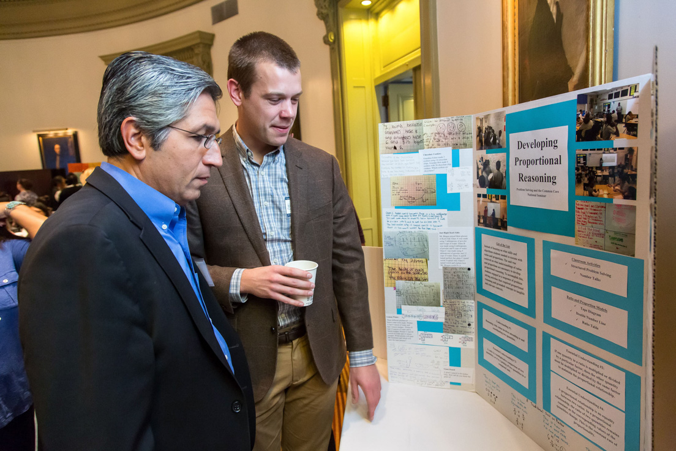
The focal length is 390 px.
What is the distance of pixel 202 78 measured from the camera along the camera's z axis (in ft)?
2.71

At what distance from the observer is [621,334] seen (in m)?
0.83

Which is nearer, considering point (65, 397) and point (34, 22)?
point (65, 397)

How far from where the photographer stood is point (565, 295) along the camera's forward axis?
3.20 feet

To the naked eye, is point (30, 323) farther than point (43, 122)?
No

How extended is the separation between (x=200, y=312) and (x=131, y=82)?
472 millimetres

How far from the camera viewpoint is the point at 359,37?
4.09 m

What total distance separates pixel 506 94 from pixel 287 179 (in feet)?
3.08

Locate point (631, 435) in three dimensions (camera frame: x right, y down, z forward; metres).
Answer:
(0.64, 0.46, 0.83)

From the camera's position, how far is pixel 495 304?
1239 millimetres

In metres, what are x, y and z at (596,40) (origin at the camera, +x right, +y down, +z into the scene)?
(0.72, -0.52, 1.07)

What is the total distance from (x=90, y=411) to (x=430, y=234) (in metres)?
1.07

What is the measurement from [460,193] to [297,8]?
3819 mm

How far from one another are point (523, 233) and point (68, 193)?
5.24 metres

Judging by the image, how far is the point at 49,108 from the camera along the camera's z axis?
6367mm

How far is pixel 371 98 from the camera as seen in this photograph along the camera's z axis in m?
4.26

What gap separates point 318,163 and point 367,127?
9.90 feet

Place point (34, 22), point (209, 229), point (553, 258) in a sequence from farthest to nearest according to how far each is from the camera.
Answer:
point (34, 22)
point (209, 229)
point (553, 258)

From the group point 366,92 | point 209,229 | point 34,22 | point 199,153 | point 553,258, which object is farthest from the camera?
point 34,22

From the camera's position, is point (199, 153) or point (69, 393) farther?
point (199, 153)

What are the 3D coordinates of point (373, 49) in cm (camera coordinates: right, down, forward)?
(39, -192, 422)

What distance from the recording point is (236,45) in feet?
4.16

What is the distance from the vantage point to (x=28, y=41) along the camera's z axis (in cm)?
628
